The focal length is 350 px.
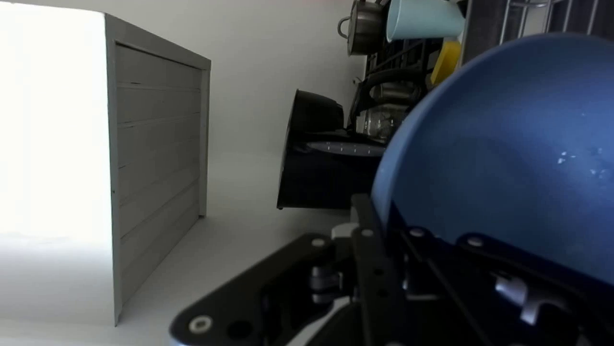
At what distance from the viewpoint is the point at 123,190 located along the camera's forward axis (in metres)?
0.394

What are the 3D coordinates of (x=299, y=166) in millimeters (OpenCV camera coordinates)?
(-17, -13, 581)

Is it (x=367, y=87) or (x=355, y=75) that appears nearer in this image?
(x=367, y=87)

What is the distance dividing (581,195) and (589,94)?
57mm

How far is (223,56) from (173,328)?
156.9 centimetres

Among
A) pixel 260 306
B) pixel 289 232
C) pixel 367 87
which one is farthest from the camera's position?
pixel 289 232

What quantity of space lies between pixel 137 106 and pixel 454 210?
375 mm

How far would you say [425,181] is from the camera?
0.199m

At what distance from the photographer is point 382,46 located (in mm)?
1263

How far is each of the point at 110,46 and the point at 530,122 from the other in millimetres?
356

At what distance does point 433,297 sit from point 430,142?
0.117m

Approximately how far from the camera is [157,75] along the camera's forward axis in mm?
470

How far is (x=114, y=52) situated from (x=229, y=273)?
0.332 m

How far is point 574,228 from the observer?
203 mm

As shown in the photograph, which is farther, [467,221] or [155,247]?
[155,247]

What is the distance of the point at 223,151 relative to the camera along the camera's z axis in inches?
63.48

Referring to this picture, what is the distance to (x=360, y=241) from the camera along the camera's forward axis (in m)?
0.120

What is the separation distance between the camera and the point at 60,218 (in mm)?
364

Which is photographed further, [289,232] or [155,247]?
[289,232]

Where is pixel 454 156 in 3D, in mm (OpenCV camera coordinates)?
(83, -10, 201)

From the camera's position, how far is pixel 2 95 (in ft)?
1.094

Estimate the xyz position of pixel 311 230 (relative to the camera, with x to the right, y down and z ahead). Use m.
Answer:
(0.005, 0.114, 0.727)

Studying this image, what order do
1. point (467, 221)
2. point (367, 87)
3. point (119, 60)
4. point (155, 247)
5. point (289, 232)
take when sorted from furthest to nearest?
point (289, 232) > point (367, 87) > point (155, 247) > point (119, 60) > point (467, 221)
